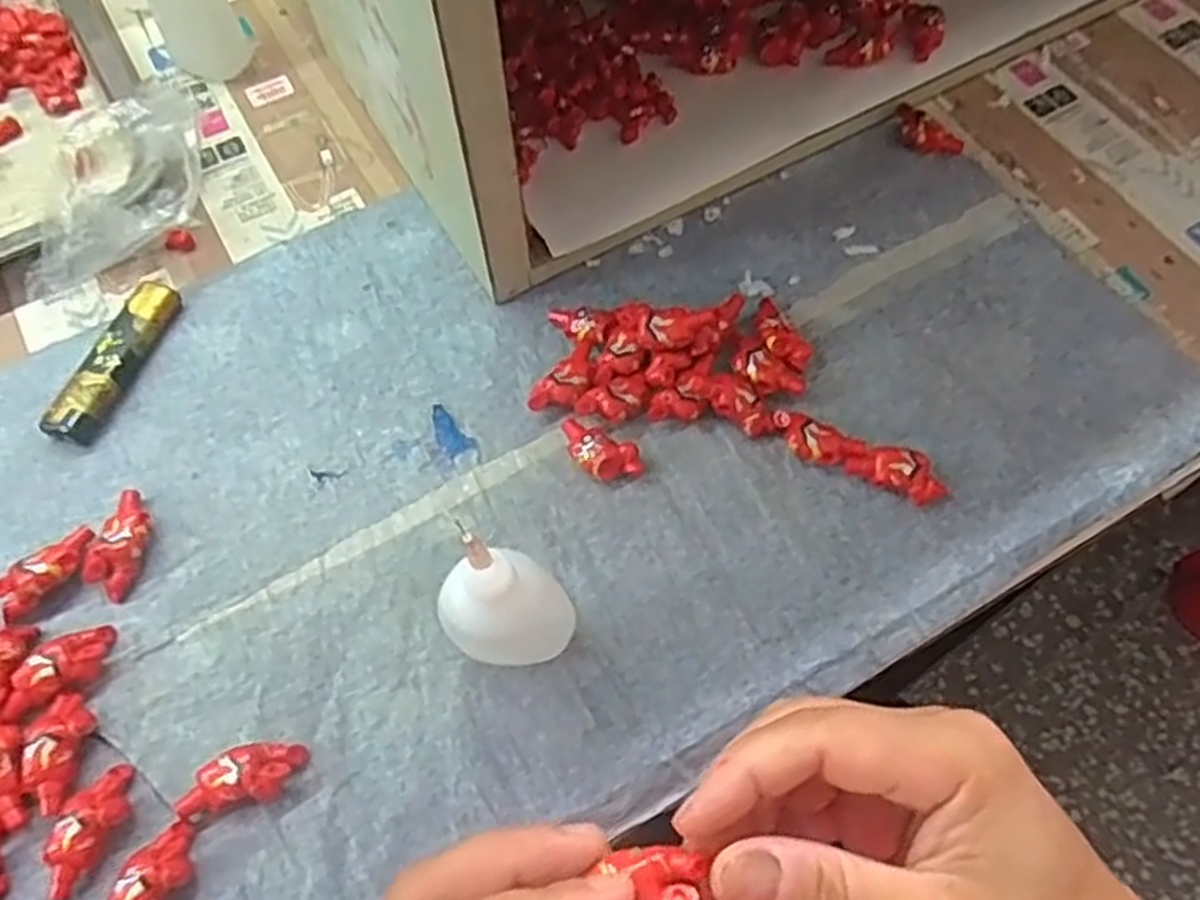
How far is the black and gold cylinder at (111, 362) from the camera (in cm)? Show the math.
Edge pixels: (170, 285), (60, 440)
Real span: about 8.2 cm
Span in pixels = sqrt((170 - 60)^2 + (440 - 285)^2) = 190 px
Focal length: about 890 px
Distance = focal length * real span / span in pixels = 890 * 8.2 / 190 = 38.4 cm
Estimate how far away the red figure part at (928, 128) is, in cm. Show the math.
Edge pixels: (894, 117), (964, 146)
Real span: about 3.7 cm
Span in pixels = sqrt((964 - 894)^2 + (146 - 117)^2) = 76 px
Distance = focal length * real span / span in pixels = 890 * 3.7 / 76 = 43.3 cm
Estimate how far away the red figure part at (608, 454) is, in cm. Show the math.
Edge pixels: (561, 429), (645, 466)
Real span: about 3.7 cm
Span in pixels = sqrt((645 - 561)^2 + (466 - 429)^2) = 92 px
Distance = focal length * real span / span in pixels = 890 * 3.7 / 92 = 35.8 cm
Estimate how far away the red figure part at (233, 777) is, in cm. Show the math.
Edge pixels: (178, 800), (309, 761)
Real span: about 4.7 cm
Span in pixels = sqrt((309 - 178)^2 + (800 - 761)^2) = 137 px
Distance = focal length * real span / span in pixels = 890 * 4.7 / 137 = 30.5 cm
